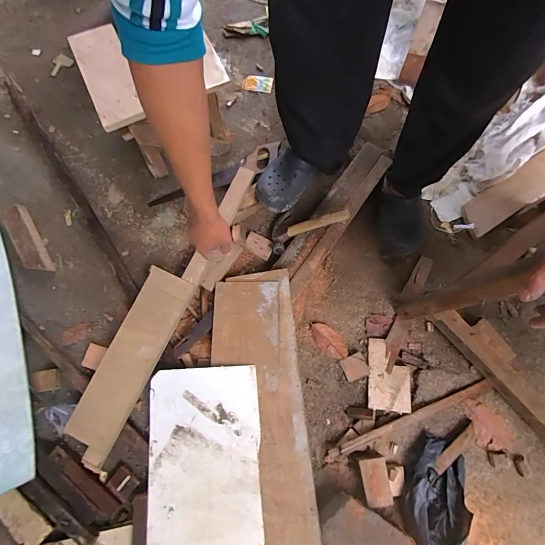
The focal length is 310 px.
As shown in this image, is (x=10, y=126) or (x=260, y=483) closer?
(x=260, y=483)

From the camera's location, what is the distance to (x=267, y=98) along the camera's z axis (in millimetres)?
1023

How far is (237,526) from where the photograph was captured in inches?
26.16

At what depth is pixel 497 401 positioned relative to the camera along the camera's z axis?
0.79 metres

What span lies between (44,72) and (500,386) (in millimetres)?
1653

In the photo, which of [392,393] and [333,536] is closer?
[333,536]

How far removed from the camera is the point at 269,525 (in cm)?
67.4

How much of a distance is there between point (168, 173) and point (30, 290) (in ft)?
1.61

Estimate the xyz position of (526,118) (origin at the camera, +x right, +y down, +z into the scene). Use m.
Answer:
(0.773, -0.468, 0.946)

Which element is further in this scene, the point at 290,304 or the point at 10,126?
the point at 10,126

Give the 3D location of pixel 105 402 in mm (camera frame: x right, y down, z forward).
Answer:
(-378, 294, 705)

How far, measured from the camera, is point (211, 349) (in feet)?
2.55

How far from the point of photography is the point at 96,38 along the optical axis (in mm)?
748

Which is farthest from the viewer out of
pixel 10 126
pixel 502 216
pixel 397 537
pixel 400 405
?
pixel 10 126

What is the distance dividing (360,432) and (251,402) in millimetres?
289

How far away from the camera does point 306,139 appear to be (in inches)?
27.24

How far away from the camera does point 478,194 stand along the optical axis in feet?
2.98

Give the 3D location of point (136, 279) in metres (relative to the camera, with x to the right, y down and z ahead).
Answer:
(-0.377, 0.018, 0.866)

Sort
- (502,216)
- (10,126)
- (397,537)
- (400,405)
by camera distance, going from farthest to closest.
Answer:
(10,126)
(502,216)
(400,405)
(397,537)

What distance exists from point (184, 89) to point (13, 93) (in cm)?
110.3

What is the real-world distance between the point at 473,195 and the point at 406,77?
0.45 metres

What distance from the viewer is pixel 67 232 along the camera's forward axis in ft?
2.94

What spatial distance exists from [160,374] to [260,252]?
1.317ft
